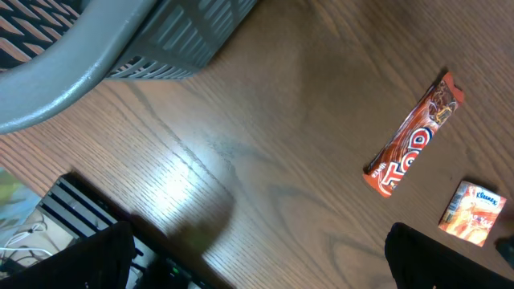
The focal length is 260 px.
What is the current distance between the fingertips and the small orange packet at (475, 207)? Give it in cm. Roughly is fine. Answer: 40 cm
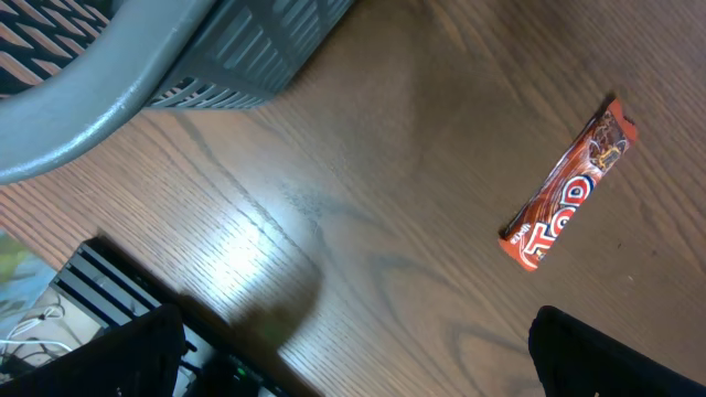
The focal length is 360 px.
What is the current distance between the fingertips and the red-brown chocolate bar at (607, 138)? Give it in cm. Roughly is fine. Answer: 36 cm
